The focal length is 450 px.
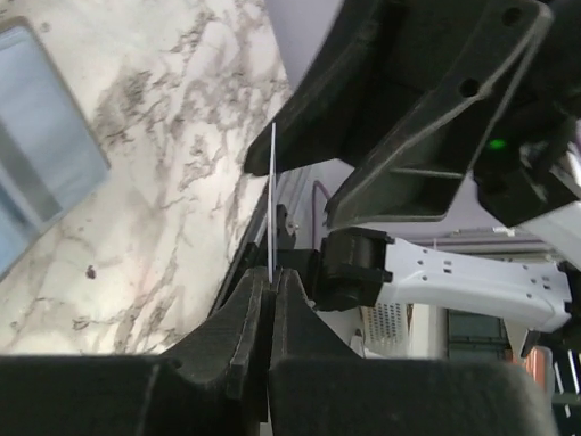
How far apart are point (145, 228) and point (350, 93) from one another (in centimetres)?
20.6

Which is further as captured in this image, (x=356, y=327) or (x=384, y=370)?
(x=356, y=327)

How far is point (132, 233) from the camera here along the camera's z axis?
0.339 metres

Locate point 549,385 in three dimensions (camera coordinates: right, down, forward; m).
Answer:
(1.394, 0.901, 2.360)

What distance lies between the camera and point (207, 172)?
443 millimetres

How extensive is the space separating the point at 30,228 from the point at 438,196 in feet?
0.712

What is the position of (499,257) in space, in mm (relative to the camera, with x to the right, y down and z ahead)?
(371, 71, 787)

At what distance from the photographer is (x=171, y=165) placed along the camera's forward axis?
1.274 ft

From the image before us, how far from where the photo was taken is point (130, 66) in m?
0.343

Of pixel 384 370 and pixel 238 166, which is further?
pixel 238 166

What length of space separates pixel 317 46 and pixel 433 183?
1.639 feet

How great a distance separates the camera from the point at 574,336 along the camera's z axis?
1.481ft

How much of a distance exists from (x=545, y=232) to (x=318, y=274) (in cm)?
23.0

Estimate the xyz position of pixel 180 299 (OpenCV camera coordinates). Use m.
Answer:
(-0.097, 0.072, 0.392)

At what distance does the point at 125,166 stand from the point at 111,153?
1.7cm

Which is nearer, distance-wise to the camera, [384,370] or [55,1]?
[384,370]

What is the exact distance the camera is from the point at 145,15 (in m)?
0.362

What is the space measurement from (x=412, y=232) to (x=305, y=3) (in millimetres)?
461

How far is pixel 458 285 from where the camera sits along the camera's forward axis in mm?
463

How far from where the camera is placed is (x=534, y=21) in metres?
0.174

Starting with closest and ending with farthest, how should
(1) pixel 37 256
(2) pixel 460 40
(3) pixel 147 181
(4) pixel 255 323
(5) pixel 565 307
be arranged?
(4) pixel 255 323, (2) pixel 460 40, (1) pixel 37 256, (3) pixel 147 181, (5) pixel 565 307

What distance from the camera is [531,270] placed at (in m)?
0.476

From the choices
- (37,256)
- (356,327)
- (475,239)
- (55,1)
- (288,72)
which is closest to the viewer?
(37,256)
